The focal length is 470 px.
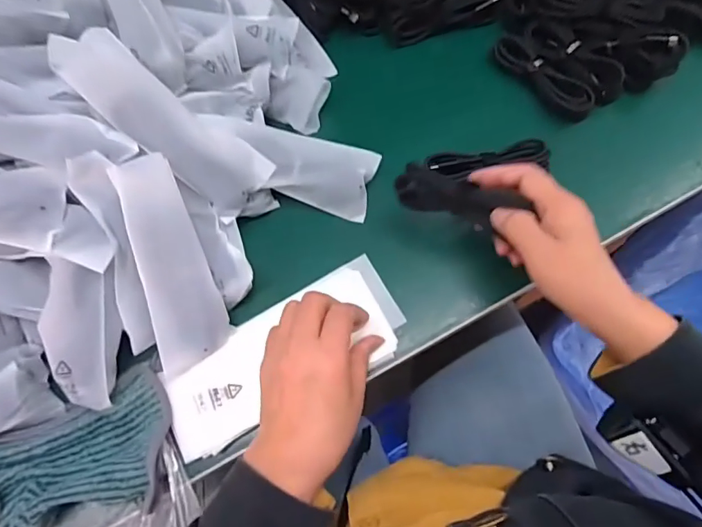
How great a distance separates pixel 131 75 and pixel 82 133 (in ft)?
0.179

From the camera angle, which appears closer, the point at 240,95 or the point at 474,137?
the point at 240,95

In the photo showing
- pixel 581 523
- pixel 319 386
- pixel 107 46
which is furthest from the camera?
pixel 107 46

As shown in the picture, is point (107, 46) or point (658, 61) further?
point (658, 61)

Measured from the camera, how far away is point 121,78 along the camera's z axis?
0.349 meters

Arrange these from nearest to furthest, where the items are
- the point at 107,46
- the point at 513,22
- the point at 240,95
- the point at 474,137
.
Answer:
the point at 107,46, the point at 240,95, the point at 513,22, the point at 474,137

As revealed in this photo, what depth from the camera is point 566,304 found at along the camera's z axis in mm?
309

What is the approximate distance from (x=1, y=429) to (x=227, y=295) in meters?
0.189

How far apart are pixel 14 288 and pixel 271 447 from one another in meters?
0.232

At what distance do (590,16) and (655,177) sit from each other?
7.82 inches

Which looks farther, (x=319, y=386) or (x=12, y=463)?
(x=12, y=463)

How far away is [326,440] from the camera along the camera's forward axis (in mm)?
303

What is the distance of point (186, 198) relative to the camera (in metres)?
0.389

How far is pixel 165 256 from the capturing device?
35.8 cm

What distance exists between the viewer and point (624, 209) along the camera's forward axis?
0.559 metres

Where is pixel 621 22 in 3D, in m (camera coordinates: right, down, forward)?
(0.251, -0.223, 0.426)

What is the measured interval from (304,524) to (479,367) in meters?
0.272

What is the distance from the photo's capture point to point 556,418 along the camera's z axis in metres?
0.456

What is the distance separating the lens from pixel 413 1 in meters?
0.445

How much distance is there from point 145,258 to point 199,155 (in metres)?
0.092

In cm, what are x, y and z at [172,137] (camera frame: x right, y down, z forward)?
(-13.7, -9.7, 37.4)

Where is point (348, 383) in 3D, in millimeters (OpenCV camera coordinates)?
(-1, 80, 315)

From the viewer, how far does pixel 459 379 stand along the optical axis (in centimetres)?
51.0
